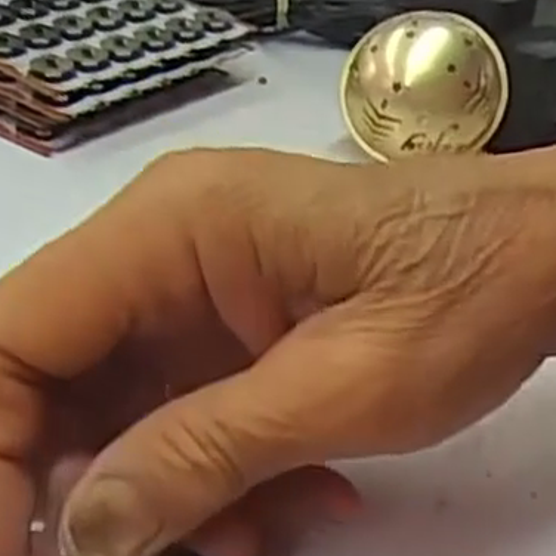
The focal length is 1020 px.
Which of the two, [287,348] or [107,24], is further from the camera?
[107,24]

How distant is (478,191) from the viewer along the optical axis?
0.198m

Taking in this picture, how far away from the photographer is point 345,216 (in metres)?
0.185

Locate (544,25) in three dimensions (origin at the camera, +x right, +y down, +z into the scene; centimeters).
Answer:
(10.7, -10.2, 43.0)

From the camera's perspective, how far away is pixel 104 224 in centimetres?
18.6

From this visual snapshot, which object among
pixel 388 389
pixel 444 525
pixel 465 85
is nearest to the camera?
pixel 388 389

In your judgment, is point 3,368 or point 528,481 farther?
point 528,481

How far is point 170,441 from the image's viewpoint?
0.612ft

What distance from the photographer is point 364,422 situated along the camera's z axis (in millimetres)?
181

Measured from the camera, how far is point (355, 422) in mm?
180

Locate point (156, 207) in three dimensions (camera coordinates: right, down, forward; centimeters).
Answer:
(-2.2, -1.3, 18.3)

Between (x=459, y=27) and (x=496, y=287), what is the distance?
214 mm

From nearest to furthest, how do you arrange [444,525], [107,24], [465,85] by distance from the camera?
[444,525] → [465,85] → [107,24]

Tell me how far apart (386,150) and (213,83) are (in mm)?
101

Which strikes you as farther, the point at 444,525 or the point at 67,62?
the point at 67,62

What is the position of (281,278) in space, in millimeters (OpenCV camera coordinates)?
(1, 0, 186)

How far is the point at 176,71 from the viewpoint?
16.69 inches

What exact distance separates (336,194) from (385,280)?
0.060ft

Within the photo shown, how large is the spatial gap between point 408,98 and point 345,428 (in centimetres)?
21.8

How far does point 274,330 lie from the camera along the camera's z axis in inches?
7.55

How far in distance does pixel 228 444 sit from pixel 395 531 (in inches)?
2.77

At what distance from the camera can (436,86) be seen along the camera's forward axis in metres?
0.373

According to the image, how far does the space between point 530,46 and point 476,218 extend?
0.773ft
